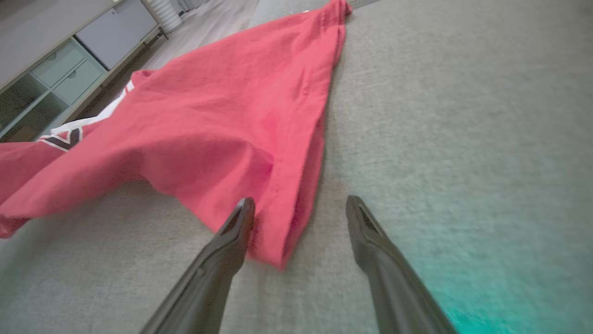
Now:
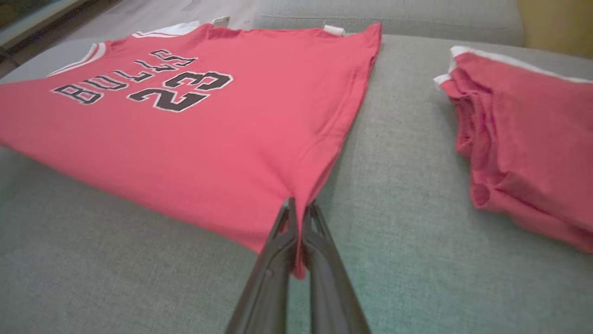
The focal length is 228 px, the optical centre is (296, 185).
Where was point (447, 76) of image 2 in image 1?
out of view
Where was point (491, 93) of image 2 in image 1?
out of view
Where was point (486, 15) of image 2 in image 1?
out of view
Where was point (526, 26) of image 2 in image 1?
out of view
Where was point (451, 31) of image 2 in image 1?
out of view
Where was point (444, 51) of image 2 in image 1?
out of view
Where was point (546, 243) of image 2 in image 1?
out of view
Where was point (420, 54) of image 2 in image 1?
out of view
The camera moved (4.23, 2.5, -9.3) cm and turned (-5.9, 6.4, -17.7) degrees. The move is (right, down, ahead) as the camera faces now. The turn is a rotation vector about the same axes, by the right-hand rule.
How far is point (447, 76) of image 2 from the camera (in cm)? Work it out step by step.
Same point in image 1: out of view, so can't triangulate
Estimated depth ≈ 19.8 cm
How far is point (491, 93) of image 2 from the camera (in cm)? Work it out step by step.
Same point in image 1: out of view, so can't triangulate
Estimated depth ≈ 15.0 cm
